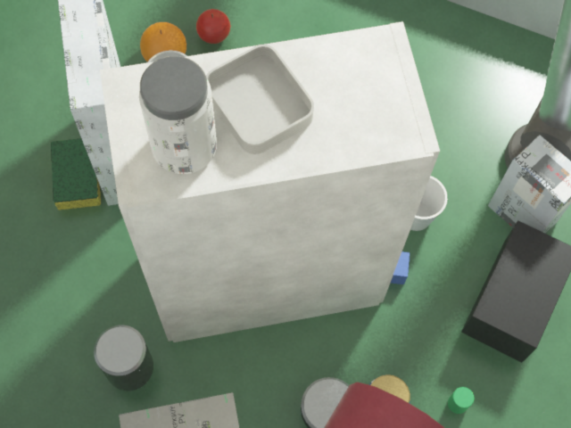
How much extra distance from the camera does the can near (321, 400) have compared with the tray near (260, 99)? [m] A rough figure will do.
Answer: 0.4 metres, approximately.
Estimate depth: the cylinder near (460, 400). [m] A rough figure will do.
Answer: It's about 1.4 metres away.
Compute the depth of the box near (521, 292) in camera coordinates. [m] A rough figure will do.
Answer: Roughly 1.4 metres from the viewpoint.
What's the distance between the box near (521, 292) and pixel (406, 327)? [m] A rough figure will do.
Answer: Straight line: 0.2 metres.
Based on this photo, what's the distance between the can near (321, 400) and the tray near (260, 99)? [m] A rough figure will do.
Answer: About 0.6 metres.
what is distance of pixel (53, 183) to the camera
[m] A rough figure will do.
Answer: Depth: 1.5 metres.
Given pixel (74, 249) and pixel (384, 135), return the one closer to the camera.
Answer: Going with pixel (384, 135).
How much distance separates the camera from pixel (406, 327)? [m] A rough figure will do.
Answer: Depth: 1.5 metres.
